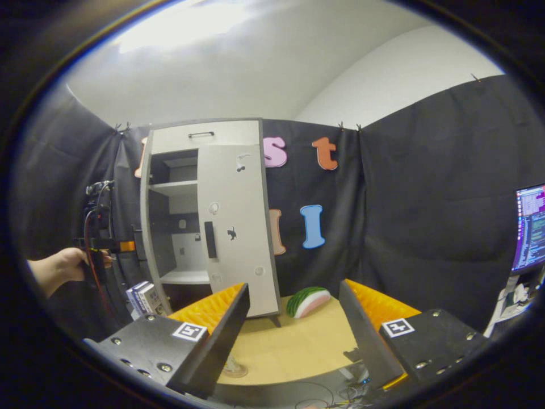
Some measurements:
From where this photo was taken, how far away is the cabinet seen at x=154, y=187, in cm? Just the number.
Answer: 66.8
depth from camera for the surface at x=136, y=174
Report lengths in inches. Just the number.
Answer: 29.3
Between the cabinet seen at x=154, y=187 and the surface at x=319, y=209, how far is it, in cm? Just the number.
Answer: 97.8
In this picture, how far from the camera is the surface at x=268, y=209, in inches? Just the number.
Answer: 27.8
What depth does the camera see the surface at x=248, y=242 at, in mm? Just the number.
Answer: 655
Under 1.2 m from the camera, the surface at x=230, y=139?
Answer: Yes
